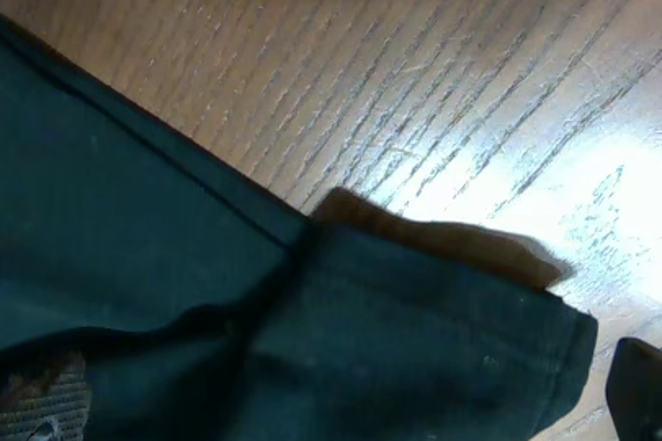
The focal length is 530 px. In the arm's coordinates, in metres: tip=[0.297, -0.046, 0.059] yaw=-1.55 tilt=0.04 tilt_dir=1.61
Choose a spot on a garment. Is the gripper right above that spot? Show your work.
Garment: pixel (41, 227)
Spot straight below the gripper: (355, 205)
Offset right in the picture ≈ -0.099 m
Offset up in the picture ≈ -0.009 m
Picture right, in the arm's axes = (cos(yaw), sin(yaw)) = (cos(-1.55), sin(-1.55)) = (0.021, -1.000)
Picture up, in the arm's axes = (-sin(yaw), cos(yaw)) = (1.000, 0.021)
Move = offset right × picture right + offset up × picture up = -0.099 × (0.021, -1.000) + (-0.009) × (1.000, 0.021) = (-0.011, 0.099) m
New position = tip + move = (0.297, -0.046) + (-0.011, 0.099) = (0.286, 0.053) m
Distance to move = √((-0.011)² + 0.099²) = 0.100 m
Lined up (within 0.02 m)? 0.100 ≥ 0.02, so no
